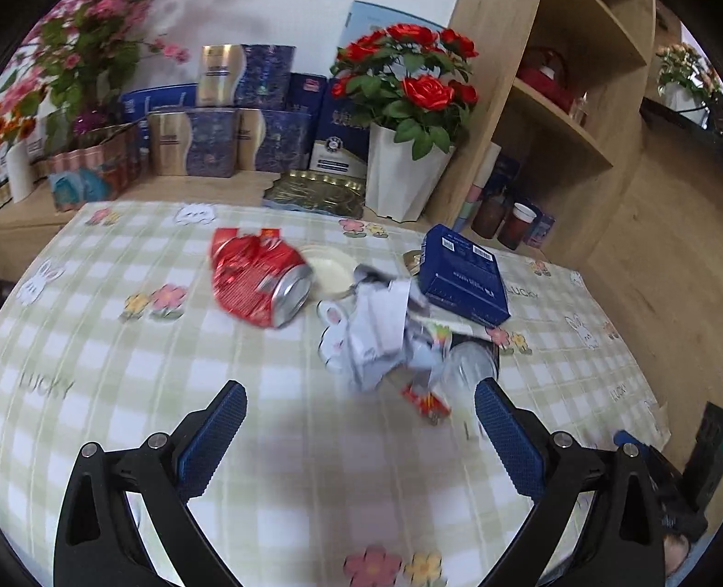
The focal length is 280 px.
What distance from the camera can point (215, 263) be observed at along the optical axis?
26.0cm

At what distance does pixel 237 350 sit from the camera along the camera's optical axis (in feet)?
0.779

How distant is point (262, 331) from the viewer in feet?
0.858

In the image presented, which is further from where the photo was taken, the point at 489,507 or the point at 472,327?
the point at 472,327

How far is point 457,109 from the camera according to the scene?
40.0 centimetres

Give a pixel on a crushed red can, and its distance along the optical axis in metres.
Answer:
[259, 282], 0.258 metres

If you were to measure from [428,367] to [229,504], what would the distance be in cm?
18.8

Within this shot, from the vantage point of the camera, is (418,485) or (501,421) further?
(418,485)

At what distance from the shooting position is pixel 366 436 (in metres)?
0.211

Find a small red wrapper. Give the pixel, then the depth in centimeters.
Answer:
[428,402], 23.8 centimeters

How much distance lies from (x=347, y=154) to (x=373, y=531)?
2.476ft

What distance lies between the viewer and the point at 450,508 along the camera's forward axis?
0.173 m

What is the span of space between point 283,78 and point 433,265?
0.520 metres

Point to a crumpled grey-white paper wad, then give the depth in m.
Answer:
(384, 325), 0.205 m

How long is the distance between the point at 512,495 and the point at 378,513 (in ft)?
0.434

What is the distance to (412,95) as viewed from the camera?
0.335 meters

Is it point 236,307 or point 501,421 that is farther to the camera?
point 236,307

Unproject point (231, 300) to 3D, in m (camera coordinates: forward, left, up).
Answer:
(0.251, 0.124, -0.006)

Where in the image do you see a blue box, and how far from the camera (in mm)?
[462,277], 341 mm

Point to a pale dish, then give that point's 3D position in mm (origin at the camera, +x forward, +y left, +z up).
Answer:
(331, 270), at (358, 38, 29)

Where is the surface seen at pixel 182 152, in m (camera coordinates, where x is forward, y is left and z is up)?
(0.500, 0.413, 0.331)

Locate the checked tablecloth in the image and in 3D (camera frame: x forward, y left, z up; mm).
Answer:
(131, 362), at (189, 209, -62)

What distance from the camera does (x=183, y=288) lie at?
10.65 inches
